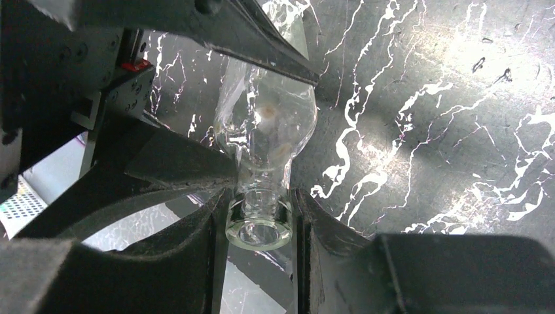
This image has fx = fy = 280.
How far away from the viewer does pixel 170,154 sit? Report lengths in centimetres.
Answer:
16.2 cm.
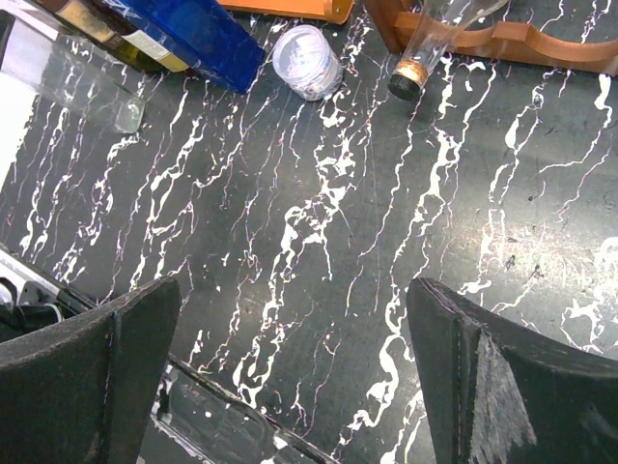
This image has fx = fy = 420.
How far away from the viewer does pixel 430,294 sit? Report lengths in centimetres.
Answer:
12.4 cm.
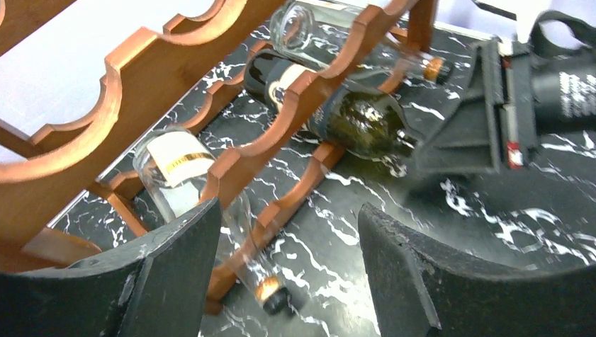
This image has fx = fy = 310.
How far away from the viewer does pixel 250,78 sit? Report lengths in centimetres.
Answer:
39.2 cm.
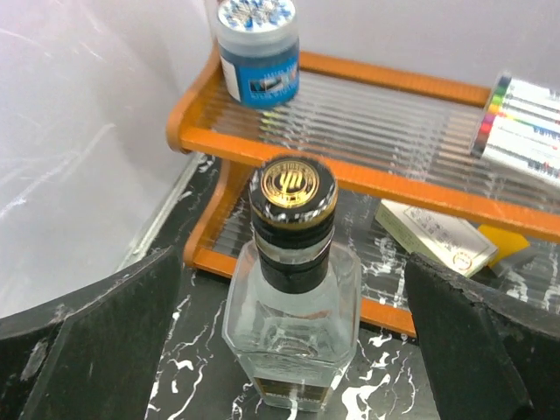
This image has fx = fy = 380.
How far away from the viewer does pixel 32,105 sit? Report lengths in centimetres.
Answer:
29.0 cm.
